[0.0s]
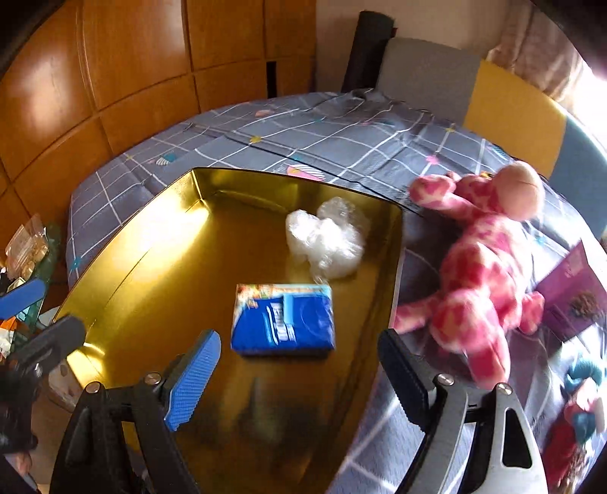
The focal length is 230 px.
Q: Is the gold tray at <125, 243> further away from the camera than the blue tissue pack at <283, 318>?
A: Yes.
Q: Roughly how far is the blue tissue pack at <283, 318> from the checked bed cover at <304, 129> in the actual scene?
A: 458 millimetres.
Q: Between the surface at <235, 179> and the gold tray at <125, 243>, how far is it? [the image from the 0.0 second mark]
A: 157 millimetres.
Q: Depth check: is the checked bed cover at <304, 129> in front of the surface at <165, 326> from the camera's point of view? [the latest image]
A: No.
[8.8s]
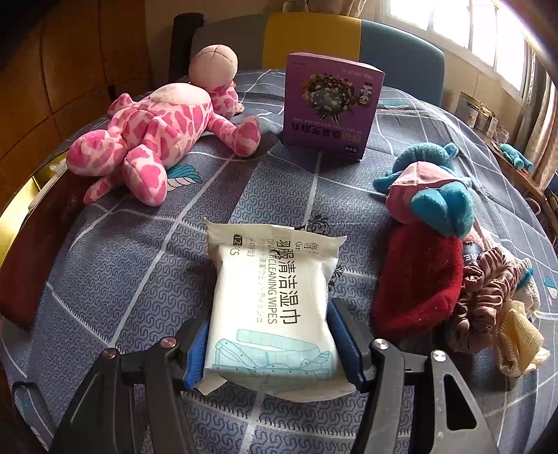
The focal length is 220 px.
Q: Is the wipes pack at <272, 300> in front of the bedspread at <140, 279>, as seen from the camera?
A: Yes.
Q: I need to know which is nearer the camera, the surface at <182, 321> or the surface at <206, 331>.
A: The surface at <206, 331>.
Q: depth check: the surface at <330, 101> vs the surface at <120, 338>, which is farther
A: The surface at <330, 101>.
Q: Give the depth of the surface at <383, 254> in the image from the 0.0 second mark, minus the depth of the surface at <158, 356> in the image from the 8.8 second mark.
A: 162 millimetres.
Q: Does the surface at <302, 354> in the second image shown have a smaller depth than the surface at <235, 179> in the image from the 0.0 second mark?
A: Yes.
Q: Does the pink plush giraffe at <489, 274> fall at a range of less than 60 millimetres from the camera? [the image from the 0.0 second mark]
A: No.
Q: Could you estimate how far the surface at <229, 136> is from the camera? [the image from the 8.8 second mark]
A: 220 millimetres.
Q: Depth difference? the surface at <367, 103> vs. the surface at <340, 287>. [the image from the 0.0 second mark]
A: 423 millimetres.
